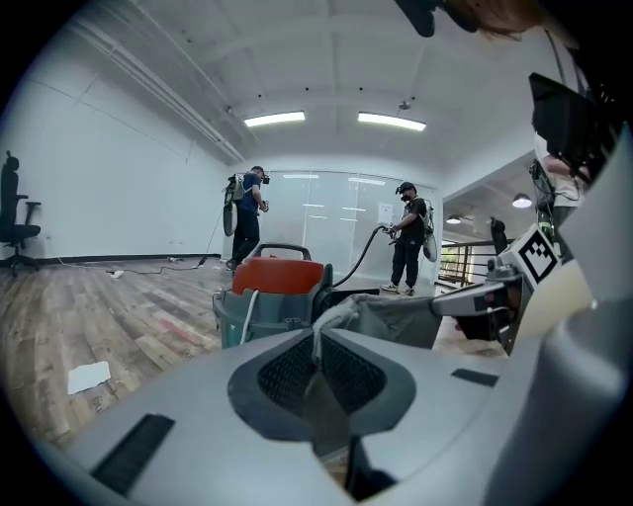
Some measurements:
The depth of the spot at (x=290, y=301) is 0.27 m.
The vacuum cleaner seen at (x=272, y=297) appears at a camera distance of 0.26 m.
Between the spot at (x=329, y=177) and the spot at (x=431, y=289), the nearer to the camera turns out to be the spot at (x=431, y=289).
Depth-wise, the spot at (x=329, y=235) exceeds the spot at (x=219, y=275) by 1.55 m.
